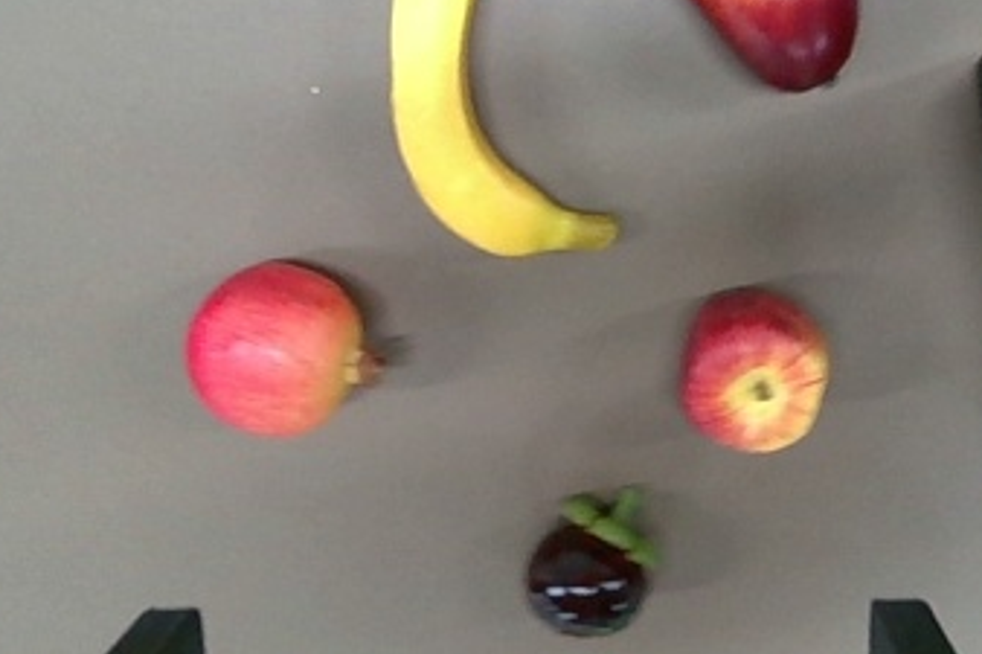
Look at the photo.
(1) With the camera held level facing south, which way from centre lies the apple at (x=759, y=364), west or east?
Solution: west
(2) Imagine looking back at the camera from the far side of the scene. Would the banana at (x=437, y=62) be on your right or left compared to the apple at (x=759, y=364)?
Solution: right
